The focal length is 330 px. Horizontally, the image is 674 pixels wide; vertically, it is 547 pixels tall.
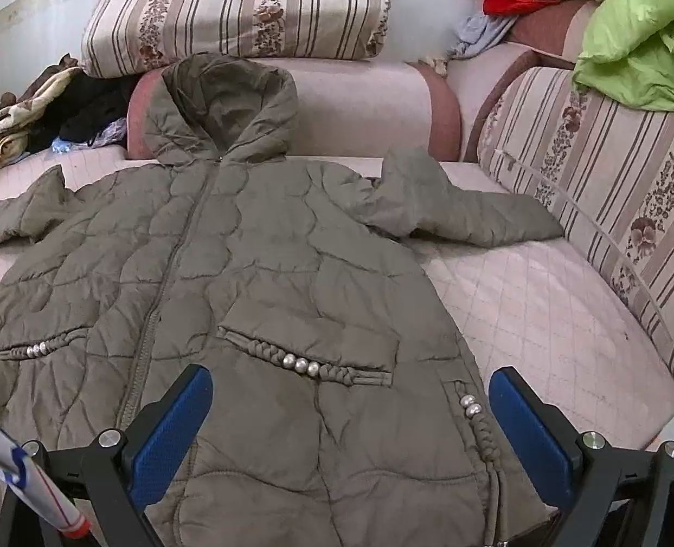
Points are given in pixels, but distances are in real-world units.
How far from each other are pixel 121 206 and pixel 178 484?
38.7 cm

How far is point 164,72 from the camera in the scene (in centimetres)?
46.2

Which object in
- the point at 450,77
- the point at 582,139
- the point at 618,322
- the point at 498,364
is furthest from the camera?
the point at 450,77

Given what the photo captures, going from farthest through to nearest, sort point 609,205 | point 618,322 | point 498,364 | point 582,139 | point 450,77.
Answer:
point 450,77
point 582,139
point 609,205
point 618,322
point 498,364

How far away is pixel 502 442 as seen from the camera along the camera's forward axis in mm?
177

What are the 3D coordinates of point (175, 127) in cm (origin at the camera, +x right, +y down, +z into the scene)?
(-28.3, -25.4, 49.2)

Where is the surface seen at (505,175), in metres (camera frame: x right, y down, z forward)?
(0.376, -0.221, 0.654)

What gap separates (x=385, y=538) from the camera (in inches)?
5.59

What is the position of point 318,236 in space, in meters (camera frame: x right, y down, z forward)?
(-0.022, -0.042, 0.375)

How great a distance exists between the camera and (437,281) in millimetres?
382

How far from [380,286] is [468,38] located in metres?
0.872

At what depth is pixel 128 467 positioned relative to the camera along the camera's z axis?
0.186 feet

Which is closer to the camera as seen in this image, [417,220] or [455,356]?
[455,356]

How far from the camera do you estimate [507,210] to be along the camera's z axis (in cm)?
51.1

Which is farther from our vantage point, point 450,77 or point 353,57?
point 450,77

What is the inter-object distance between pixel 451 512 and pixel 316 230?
31.8cm

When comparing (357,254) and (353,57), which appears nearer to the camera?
(357,254)

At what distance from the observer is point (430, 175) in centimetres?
44.4

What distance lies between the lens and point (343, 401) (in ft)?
0.717

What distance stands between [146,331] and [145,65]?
718mm

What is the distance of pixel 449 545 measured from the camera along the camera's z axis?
0.429ft

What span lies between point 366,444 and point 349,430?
0.016m

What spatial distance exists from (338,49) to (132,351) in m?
0.735
